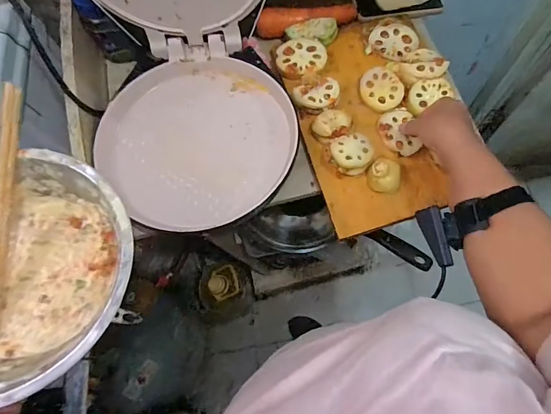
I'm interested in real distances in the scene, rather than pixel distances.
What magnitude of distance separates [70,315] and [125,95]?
0.314 meters

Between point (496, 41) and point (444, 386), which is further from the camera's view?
point (496, 41)

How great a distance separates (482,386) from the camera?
0.218 m

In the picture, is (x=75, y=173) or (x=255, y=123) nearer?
(x=75, y=173)

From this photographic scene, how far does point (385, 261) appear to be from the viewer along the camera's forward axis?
136.9 cm

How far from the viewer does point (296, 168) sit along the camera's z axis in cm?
57.1

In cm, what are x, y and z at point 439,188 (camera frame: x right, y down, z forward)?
(23.6, -2.7, 51.8)

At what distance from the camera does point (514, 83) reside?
99.5cm

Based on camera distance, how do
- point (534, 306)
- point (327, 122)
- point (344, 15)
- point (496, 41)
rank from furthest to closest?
point (496, 41)
point (344, 15)
point (327, 122)
point (534, 306)

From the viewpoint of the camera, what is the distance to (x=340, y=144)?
0.533m

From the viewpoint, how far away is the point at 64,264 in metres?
0.415

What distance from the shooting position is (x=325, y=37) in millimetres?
610

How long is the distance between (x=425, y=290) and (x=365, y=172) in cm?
88.1

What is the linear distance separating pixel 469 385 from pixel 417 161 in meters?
0.369

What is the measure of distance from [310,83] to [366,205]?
0.200 m

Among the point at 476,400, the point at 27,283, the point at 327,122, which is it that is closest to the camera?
the point at 476,400

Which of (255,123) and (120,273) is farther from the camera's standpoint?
(255,123)

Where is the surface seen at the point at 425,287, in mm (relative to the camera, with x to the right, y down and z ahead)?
(518, 269, 1279)

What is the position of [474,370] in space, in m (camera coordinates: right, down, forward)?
(0.122, 0.098, 0.230)

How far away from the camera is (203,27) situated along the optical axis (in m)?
0.563

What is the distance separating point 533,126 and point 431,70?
0.840 m

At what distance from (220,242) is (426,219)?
61.3cm

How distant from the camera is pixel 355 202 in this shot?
53.7 centimetres
